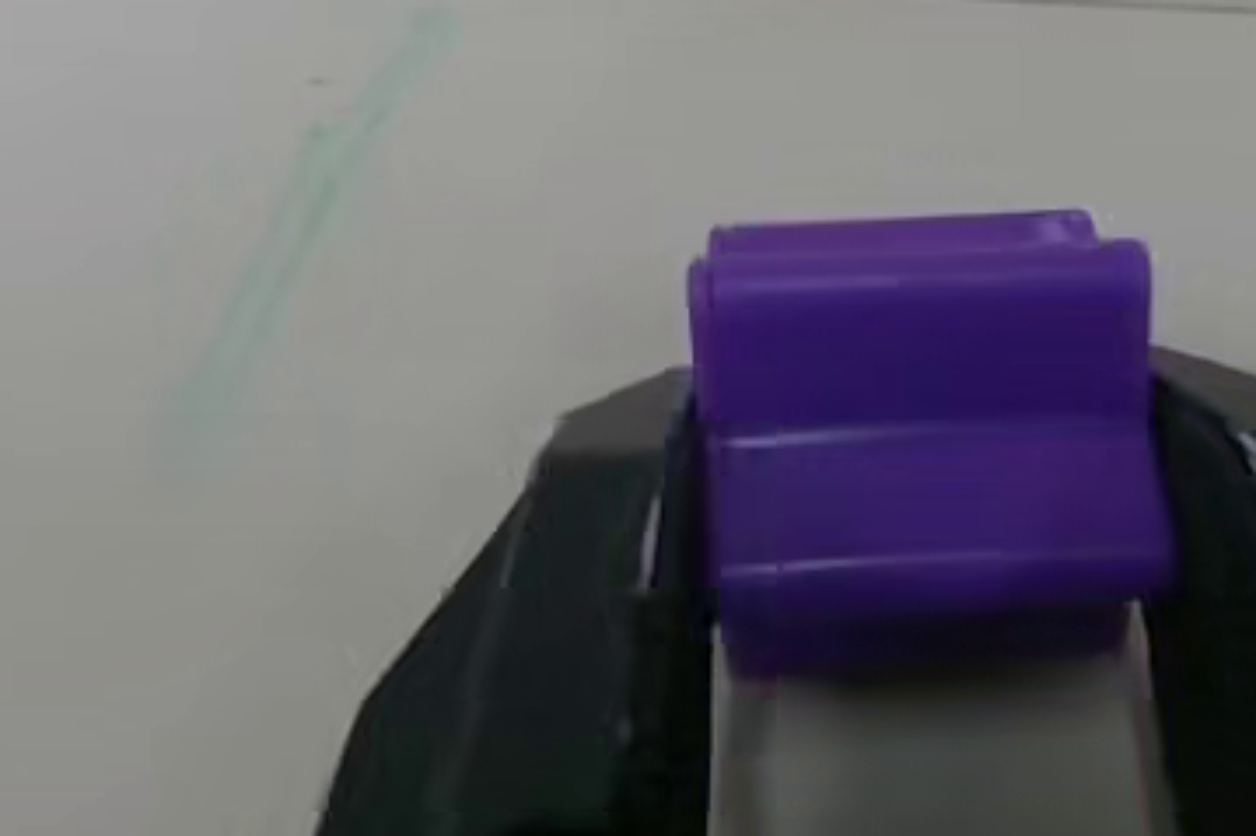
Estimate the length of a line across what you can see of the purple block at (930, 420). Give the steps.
Physical size ~ 2.8 cm
Edge pixels: (913, 223), (951, 658)
Size in the image = sqrt((951 - 913)**2 + (658 - 223)**2) = 437 px
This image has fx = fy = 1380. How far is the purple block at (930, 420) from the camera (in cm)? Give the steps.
Distance from the camera = focal length * physical size / size in the image = 1380 * 2.8 / 437 = 8.8 cm
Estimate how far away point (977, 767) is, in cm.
9.4
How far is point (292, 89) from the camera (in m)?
0.155
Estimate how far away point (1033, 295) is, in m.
0.085
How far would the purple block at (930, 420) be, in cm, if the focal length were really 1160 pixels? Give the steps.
Distance from the camera = focal length * physical size / size in the image = 1160 * 2.8 / 437 = 7.4 cm
